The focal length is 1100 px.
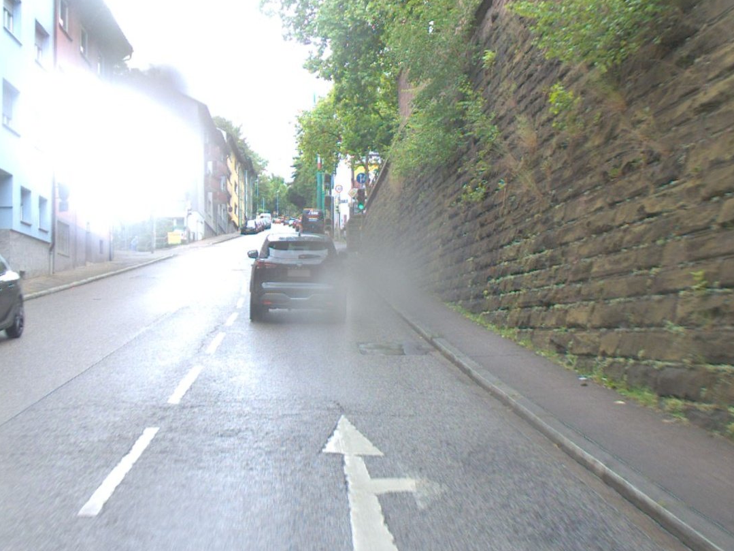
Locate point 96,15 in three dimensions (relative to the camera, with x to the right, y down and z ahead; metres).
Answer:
(-11.63, -10.64, 46.52)

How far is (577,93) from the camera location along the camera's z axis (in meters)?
14.8

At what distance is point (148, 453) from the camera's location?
796 centimetres

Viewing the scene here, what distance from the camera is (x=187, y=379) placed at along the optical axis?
12.2 metres

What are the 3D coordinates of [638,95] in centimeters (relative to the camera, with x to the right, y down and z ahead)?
(305, -194, 1245)

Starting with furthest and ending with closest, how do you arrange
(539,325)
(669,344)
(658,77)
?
(539,325)
(658,77)
(669,344)

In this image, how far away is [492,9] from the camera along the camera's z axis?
82.4ft

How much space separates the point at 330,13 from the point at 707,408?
122 feet

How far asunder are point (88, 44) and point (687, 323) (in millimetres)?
39828

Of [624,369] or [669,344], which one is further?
[624,369]

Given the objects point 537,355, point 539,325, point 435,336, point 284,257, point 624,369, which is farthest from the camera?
point 284,257

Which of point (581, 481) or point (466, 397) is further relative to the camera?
point (466, 397)

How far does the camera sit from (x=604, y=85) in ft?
42.4

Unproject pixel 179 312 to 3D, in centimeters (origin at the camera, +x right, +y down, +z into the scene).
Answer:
(-381, 71, 2214)

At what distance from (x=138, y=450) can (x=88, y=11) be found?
130 feet

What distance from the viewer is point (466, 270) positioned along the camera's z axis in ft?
73.3

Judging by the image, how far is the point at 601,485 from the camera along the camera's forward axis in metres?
7.35

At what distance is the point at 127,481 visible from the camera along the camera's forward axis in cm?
712

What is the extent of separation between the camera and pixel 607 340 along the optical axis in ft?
39.4

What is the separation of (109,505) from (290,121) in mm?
58755

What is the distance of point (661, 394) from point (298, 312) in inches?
408

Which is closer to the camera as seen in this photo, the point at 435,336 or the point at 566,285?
the point at 566,285

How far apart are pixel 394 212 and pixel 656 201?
1158 inches
